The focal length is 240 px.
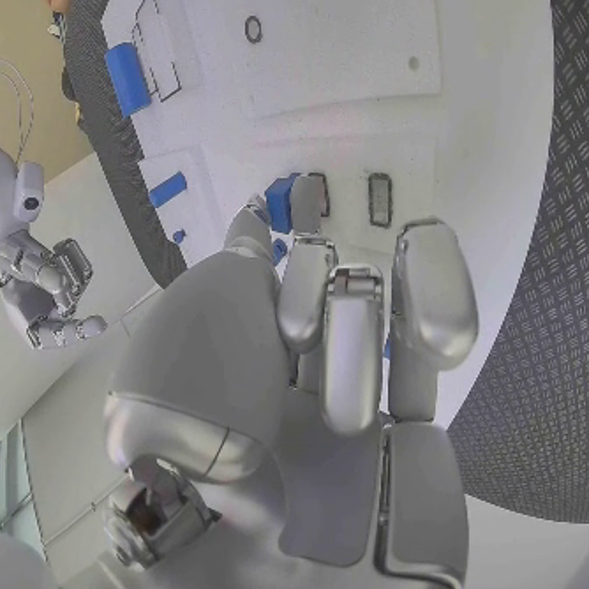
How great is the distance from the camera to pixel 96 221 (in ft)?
3.26

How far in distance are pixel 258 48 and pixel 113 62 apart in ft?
0.54

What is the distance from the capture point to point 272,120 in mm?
124

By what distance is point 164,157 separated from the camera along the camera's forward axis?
197mm

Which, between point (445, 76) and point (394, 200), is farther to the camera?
point (394, 200)

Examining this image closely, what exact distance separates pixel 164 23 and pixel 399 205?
0.17m

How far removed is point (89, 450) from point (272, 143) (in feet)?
4.34

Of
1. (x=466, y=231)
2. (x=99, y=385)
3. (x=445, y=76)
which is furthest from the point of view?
(x=99, y=385)

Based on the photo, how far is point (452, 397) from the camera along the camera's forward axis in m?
0.16

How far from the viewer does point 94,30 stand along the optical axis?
0.542 ft

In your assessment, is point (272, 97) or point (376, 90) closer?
point (376, 90)

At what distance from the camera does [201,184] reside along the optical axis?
188mm

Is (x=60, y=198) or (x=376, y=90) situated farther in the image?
(x=60, y=198)

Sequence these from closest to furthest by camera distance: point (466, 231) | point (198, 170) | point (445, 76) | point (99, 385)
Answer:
point (445, 76) → point (466, 231) → point (198, 170) → point (99, 385)

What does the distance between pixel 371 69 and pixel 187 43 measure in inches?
5.08

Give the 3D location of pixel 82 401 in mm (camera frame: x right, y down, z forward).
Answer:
(-1118, 523, 923)

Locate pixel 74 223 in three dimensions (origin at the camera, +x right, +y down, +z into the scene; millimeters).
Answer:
(-1176, -272, 893)

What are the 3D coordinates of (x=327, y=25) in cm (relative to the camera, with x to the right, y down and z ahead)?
(1.8, -9.1, 7.5)

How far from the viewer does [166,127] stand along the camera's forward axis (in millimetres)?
187

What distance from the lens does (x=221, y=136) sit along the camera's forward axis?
155 mm

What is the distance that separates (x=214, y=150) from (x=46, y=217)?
134.5 cm

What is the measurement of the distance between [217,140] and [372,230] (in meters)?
0.13

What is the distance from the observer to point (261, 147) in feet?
0.46
